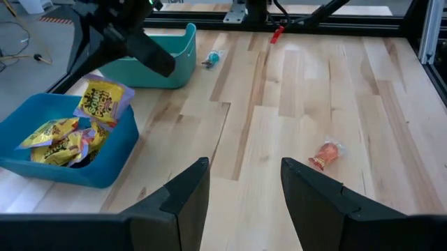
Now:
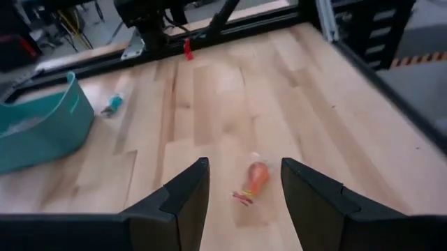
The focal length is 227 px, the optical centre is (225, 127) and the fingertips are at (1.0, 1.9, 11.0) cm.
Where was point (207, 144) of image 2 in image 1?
[289, 117]
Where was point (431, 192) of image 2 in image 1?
out of view
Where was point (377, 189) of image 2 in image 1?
[425, 190]
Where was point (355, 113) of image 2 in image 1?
[428, 134]
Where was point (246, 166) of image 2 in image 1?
[321, 143]
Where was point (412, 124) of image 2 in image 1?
out of view
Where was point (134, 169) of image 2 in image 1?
[227, 116]
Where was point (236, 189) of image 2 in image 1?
[310, 156]
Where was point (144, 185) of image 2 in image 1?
[234, 132]
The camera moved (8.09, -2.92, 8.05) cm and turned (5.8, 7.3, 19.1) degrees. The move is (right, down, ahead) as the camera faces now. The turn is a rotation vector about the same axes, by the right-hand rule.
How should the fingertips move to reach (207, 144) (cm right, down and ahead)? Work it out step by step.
Same point in image 1: (289, 117)
Lens distortion: small
Corrected for the turn = (289, 117) rotated by (-5.8, -7.3, -19.1) degrees = (256, 124)
Parallax in x = 256 − 207 = 49 px
Pixels from centre = 256 − 225 = 31 px
Depth = (focal length × move right − pixels from centre × move ahead) ÷ parallax = (227 × 8.09 − 31 × 8.05) ÷ 49 = (1836.43 − 249.55) ÷ 49 = 1586.88 ÷ 49 = 32.4 cm
Right of the camera = (x − centre x) × depth ÷ focal length = (207 − 225) × 32.4 ÷ 227 = -2.6 cm
Down from the camera = (y − centre y) × depth ÷ focal length = (144 − 127) × 32.4 ÷ 227 = 2.4 cm
Offset = (right, down, depth) − fingertips = (-2.6, 2.4, 32.4) − (1.0, 1.9, 11.0) = (-3.6, 0.5, 21.4) cm
Would closing now pinch that exact spot? no
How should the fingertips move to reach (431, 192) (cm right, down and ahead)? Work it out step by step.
Same point in image 1: out of view, so can't triangulate
Depth ≈ 21.5 cm
Right of the camera ≈ 19.8 cm
Down from the camera ≈ 6.2 cm
Offset = (right, down, depth) − fingertips = (19.8, 6.2, 21.5) − (1.0, 1.9, 11.0) = (18.8, 4.3, 10.5) cm
Would closing now pinch that exact spot? no
